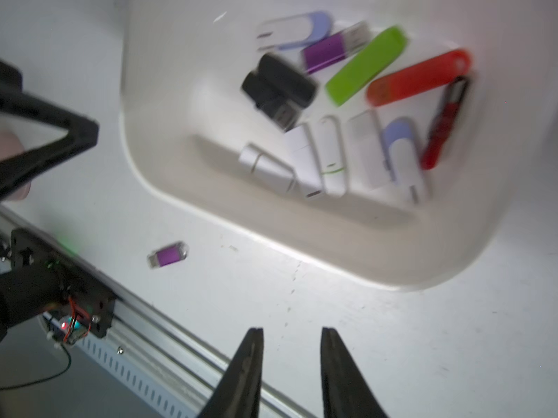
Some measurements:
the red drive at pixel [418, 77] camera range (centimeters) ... 15.6
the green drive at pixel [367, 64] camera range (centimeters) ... 16.5
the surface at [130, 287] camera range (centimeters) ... 29.8
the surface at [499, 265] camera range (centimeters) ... 16.2
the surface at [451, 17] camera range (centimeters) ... 14.9
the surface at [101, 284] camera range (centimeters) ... 31.1
